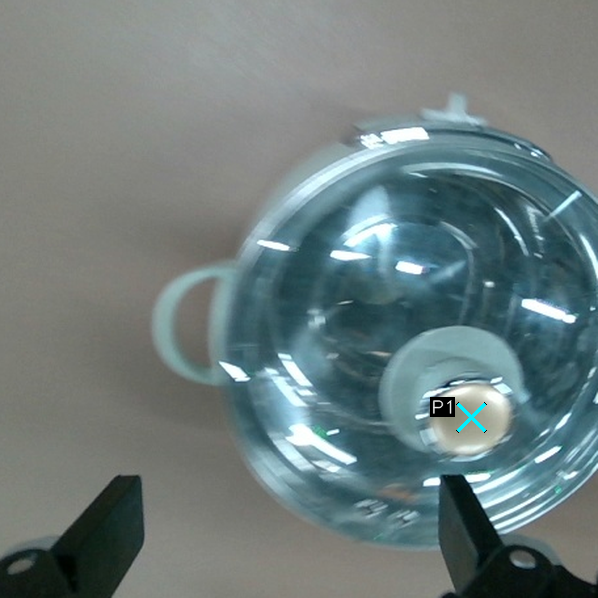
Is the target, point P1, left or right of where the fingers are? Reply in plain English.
To center on point P1, the arm must translate right.
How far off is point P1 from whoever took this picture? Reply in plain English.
The camera depth at point P1 is 9 inches.
